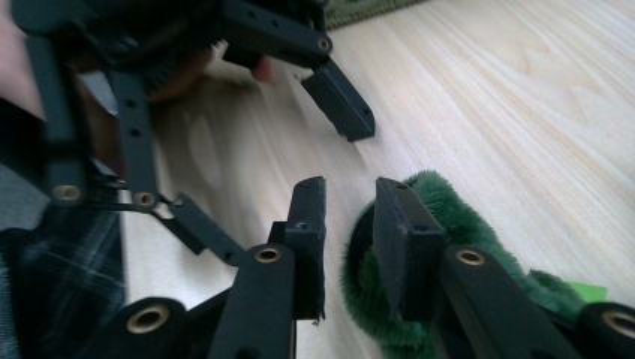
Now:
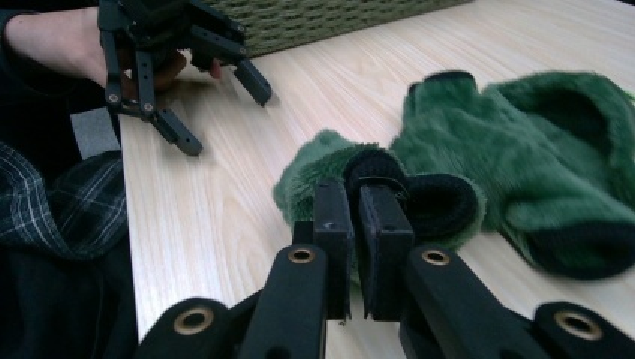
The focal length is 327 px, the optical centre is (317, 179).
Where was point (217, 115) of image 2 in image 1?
[279, 156]
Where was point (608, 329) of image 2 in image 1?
on the gripper
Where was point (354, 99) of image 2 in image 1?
[528, 133]
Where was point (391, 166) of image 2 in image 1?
moved
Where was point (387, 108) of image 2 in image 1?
[601, 160]
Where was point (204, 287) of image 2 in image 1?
out of view
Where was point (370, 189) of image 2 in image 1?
on the gripper
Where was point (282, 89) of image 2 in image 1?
[387, 101]
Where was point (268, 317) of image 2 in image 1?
on the gripper
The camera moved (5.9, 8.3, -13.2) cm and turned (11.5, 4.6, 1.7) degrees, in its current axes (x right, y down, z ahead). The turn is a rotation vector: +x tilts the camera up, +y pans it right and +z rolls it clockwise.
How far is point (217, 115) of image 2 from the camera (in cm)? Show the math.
In image 1: (279, 156)
Lens distortion: small
Corrected for the turn = (279, 156) rotated by (-11.5, -4.6, -1.7) degrees = (252, 224)
Parallax in y = 224 - 115 = 109 px
Pixels from centre = 224 - 179 = 45 px
Depth = (focal length * move down - pixels from centre * move ahead) / parallax = (327 * 8.3 - 45 * (-13.2)) / 109 = (2714.1 - (-594)) / 109 = 3308.1 / 109 = 30.3 cm
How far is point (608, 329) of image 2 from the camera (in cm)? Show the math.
In image 1: it moves with the camera, so can't triangulate
Estimated depth: about 5.1 cm
